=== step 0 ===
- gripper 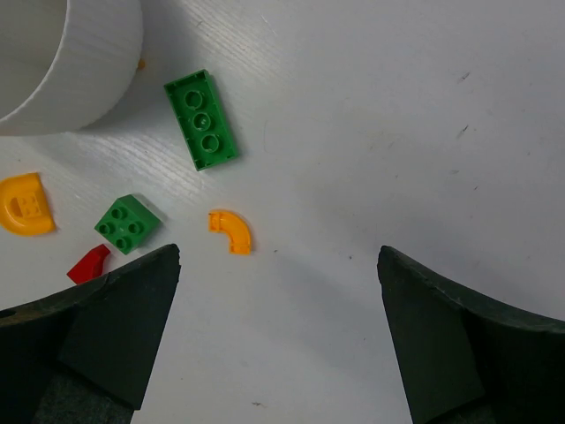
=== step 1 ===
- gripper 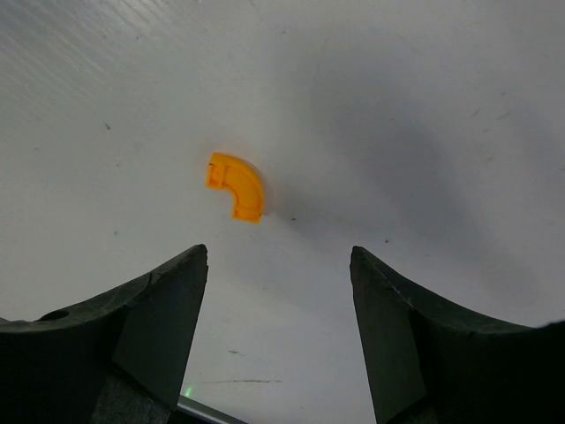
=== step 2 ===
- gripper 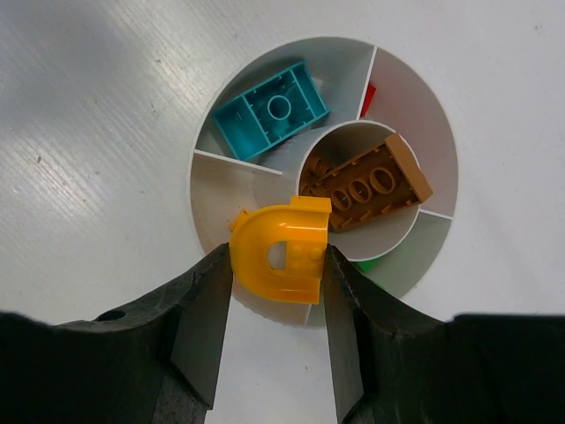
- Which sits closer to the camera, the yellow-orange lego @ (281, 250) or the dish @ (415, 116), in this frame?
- The yellow-orange lego
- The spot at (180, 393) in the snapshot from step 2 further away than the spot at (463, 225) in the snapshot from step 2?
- No
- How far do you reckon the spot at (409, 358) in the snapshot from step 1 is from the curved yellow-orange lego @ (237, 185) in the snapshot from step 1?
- Approximately 0.127 m
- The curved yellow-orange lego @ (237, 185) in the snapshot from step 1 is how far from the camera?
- Approximately 0.180 m
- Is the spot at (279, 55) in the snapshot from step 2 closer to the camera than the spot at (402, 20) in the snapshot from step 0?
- Yes
